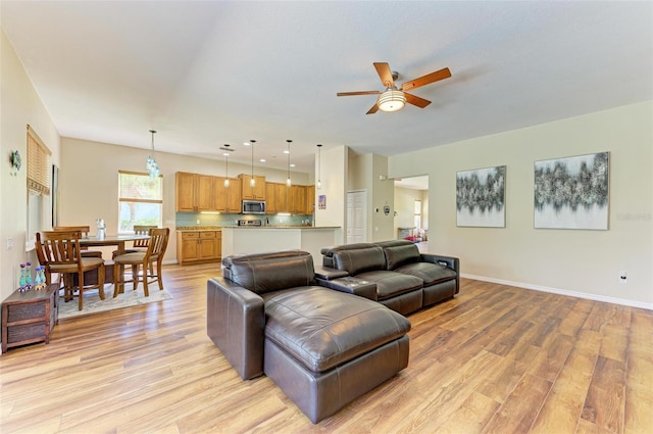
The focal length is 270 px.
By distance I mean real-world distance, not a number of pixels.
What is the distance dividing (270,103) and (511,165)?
4497 millimetres

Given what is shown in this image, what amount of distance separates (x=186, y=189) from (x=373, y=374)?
22.4ft

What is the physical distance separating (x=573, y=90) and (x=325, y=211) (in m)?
4.90

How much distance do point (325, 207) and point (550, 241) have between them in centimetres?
451

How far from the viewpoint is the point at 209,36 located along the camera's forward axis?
2.47 meters

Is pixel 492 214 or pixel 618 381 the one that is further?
pixel 492 214

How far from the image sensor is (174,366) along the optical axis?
2.23 metres

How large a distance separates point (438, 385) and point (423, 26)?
293 centimetres

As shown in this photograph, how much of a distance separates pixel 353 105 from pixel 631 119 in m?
4.02

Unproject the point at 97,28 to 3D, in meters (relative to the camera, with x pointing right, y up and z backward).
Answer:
(-2.02, 1.67, -2.36)

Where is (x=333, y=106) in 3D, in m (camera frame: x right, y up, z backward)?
(0.10, 1.65, -3.99)

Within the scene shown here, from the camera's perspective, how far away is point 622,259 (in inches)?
156

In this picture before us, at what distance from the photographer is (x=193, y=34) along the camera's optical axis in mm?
2439

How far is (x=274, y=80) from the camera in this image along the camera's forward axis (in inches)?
127

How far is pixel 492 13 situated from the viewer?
85.4 inches

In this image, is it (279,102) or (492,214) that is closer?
(279,102)

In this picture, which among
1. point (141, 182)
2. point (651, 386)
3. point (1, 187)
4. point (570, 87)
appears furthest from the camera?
point (141, 182)

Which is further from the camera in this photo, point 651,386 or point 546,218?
point 546,218

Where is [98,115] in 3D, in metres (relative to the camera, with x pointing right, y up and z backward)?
(-3.78, 1.67, -4.43)

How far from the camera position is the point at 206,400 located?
1819 mm

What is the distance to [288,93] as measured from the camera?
3.56 m

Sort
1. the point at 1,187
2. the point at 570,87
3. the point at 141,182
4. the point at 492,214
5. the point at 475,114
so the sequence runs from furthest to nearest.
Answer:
the point at 141,182 > the point at 492,214 > the point at 475,114 > the point at 570,87 > the point at 1,187

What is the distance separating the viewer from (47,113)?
169 inches
